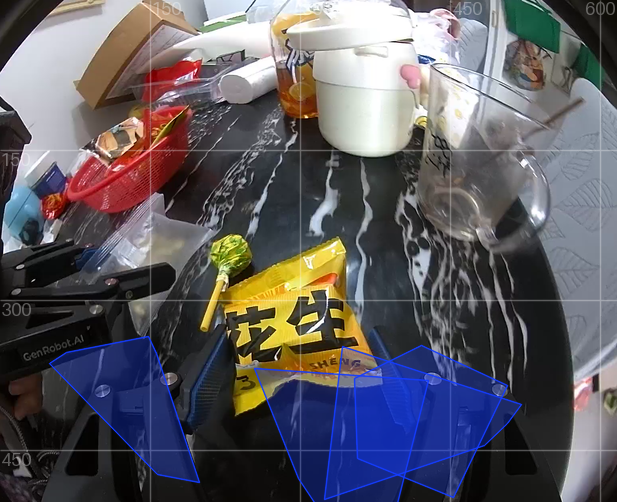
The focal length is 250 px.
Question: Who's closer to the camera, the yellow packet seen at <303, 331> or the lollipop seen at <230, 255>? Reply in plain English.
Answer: The yellow packet is closer to the camera.

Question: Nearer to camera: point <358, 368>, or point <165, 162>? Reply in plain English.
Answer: Point <358, 368> sits closer.

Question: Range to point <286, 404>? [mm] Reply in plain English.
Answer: Maybe 110 mm.

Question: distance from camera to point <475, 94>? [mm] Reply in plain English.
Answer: Somewhere near 79 mm.

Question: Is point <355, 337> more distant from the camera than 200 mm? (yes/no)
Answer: no

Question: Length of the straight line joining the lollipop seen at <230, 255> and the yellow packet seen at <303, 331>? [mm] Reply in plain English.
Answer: They're about 70 mm apart.

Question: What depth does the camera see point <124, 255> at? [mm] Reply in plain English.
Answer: It's roughly 147 mm from the lens.

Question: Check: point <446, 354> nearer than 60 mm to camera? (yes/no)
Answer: no

